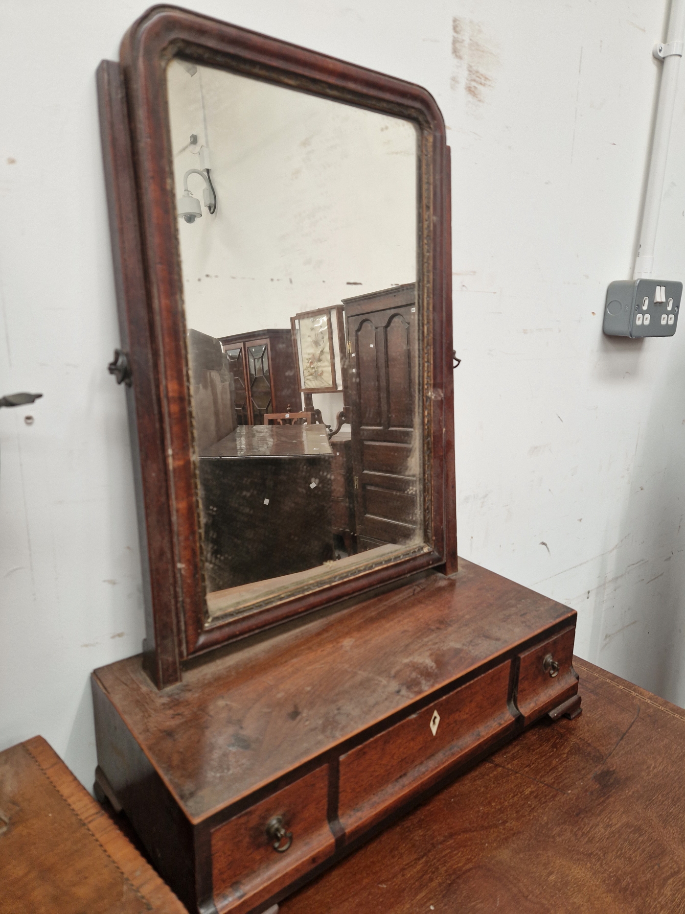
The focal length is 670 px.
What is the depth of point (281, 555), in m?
0.617
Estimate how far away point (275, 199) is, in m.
0.572
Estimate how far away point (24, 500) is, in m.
0.528
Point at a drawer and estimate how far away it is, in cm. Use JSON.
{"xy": [420, 750], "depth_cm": 55.2}
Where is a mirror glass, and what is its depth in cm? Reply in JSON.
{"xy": [295, 333], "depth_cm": 60.4}
